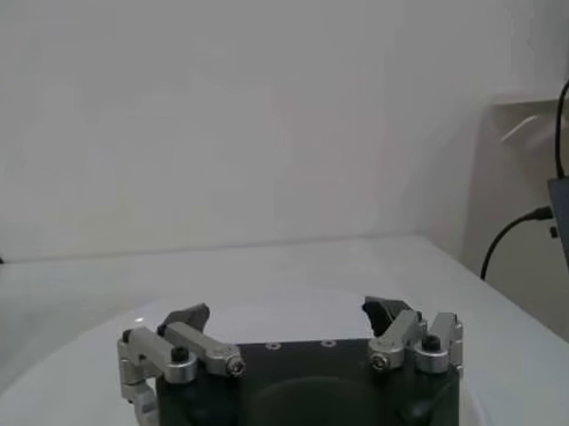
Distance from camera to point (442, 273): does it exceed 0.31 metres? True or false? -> true
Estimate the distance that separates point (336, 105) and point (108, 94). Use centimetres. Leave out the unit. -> 35.4
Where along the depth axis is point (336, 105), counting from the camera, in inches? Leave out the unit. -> 23.3
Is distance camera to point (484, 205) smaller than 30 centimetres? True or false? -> false
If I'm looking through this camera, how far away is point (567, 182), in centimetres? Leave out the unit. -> 42.0
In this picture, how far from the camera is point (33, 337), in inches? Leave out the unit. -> 15.3
